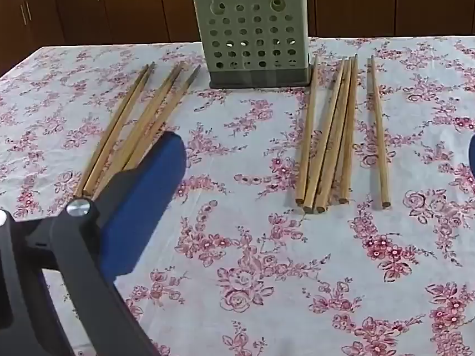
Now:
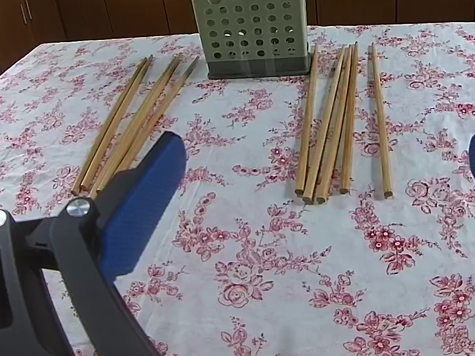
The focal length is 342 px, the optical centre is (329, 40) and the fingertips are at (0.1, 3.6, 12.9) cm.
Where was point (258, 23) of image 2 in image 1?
[261, 35]
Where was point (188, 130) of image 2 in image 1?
[190, 139]
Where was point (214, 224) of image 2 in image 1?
[216, 231]
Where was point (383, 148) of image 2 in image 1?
[381, 160]
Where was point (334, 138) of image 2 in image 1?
[334, 149]
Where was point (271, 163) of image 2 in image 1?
[271, 172]
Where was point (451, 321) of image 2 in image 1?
[446, 327]
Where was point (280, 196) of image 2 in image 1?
[281, 205]
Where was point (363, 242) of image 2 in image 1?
[361, 250]
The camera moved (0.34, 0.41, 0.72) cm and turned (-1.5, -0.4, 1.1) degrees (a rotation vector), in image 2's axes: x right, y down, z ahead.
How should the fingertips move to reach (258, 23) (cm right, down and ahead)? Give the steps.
In image 1: (261, 35)
Lens distortion: small
With the camera's turn undone = (261, 35) rotated by (1.5, 0.4, -1.1) degrees = (263, 27)
Shift in x = 263 - 258 = 5 px, too small to triangulate
Depth: about 37.9 cm
Right of the camera = (x - centre x) * depth / focal length = (258 - 329) * 37.9 / 342 = -7.9 cm
Down from the camera = (y - centre y) * depth / focal length = (23 - 40) * 37.9 / 342 = -1.9 cm
Offset = (right, down, depth) - fingertips = (-7.9, -1.9, 37.9) - (0.1, 3.6, 12.9) = (-8.0, -5.5, 25.0) cm
Would closing now pinch that exact spot? no
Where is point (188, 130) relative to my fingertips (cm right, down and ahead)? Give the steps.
In image 1: (190, 139)
Lens distortion: too large to triangulate
Depth: about 31.2 cm
Right of the camera: about -14.0 cm
Down from the camera: about 9.0 cm
Offset = (right, down, depth) - fingertips = (-14.0, 9.0, 31.2) - (0.1, 3.6, 12.9) = (-14.1, 5.4, 18.3) cm
Would closing now pinch that exact spot? no
